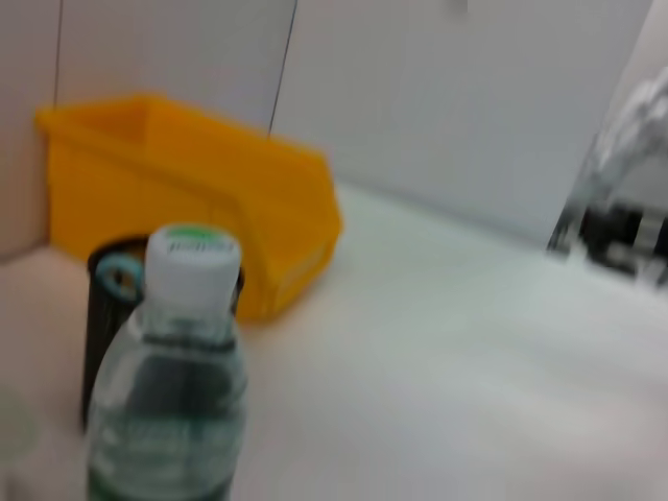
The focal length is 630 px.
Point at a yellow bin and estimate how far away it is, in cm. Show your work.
Position in the image: (140, 164)
Endpoints: (49, 154), (332, 254)
Size in the image = √((332 − 49)² + (254 − 154)²) = 300 px
True size ≈ 24.2 cm
Distance = focal length × true size ÷ size in the image = 630 × 24.2 ÷ 300 = 50.8 cm
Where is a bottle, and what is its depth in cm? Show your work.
Position in the image: (168, 409)
Endpoints: (103, 362), (243, 365)
Size in the image = √((243 − 103)² + (365 − 362)²) = 140 px
True size ≈ 5.1 cm
Distance = focal length × true size ÷ size in the image = 630 × 5.1 ÷ 140 = 22.9 cm
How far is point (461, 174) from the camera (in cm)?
82.5
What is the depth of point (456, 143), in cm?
81.1
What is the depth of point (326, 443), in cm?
38.8
